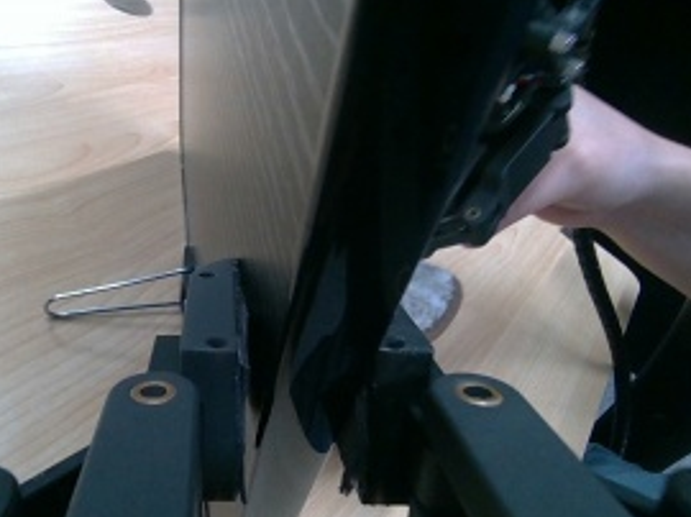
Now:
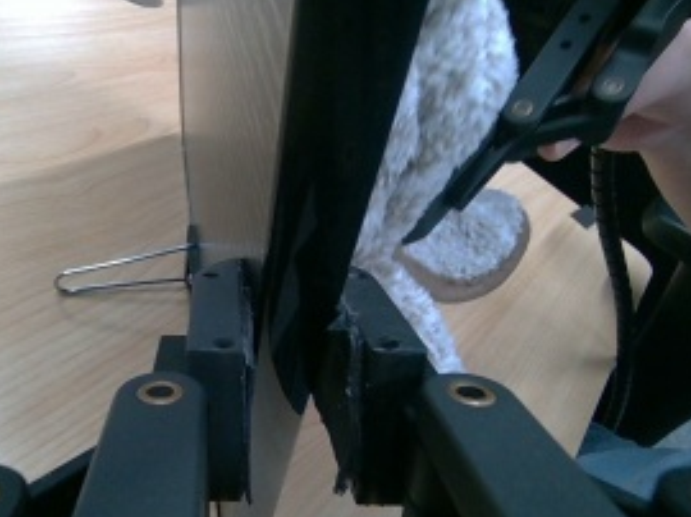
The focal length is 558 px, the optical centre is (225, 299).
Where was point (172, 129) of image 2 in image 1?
[164, 143]
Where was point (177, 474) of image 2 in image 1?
on the gripper
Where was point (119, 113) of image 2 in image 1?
[109, 127]
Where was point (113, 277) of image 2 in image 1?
[105, 302]
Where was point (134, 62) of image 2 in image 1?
[124, 73]
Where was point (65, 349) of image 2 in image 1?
[55, 381]
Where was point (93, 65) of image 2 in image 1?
[82, 76]
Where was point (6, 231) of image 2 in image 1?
out of view
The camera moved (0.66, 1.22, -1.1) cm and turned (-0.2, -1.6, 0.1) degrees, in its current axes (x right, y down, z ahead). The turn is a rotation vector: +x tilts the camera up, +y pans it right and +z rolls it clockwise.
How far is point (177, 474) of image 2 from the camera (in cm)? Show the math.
In image 1: it moves with the camera, so can't triangulate
Depth ≈ 6.0 cm
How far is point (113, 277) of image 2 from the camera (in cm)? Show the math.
In image 1: (105, 302)
Lens distortion: small
Corrected for the turn = (105, 302) rotated by (0.2, 1.6, -0.1) degrees = (121, 300)
Disparity in y = 300 - 277 = 23 px
Pixels from centre = 300 - 299 = 1 px
Depth = (focal length · move down - pixels from centre · move ahead) / disparity = (558 · 1.22 - 1 · (-1.1)) / 23 = (680.76 - (-1.1)) / 23 = 681.86 / 23 = 29.6 cm
